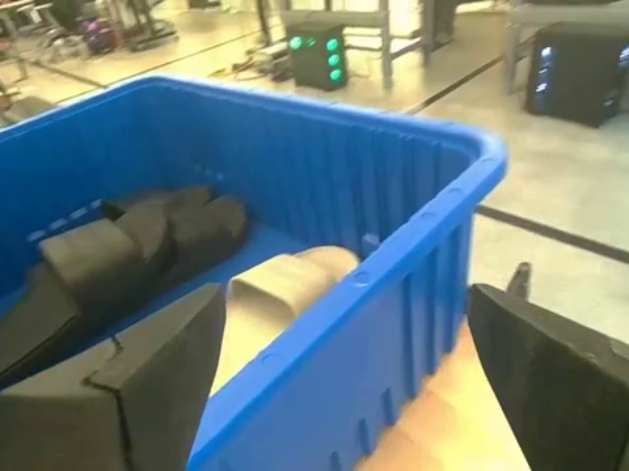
Question: Estimate how far from the lens the spot at pixel (536, 255) is. I need it in m.
Answer: 1.65 metres.

Question: Which is at a greater distance from the camera, the spot at pixel (367, 335) or the spot at pixel (612, 271)?
Answer: The spot at pixel (612, 271).

Question: Which is the more faraway one, the spot at pixel (67, 46) or the spot at pixel (554, 38)?
Answer: The spot at pixel (67, 46).

Question: Camera-to-spot at pixel (440, 428) range in m?
Answer: 0.36 metres.

Question: Give the 3D distance separating the spot at pixel (554, 38) and the spot at pixel (477, 323). I need it in m.
Answer: 2.81 metres.

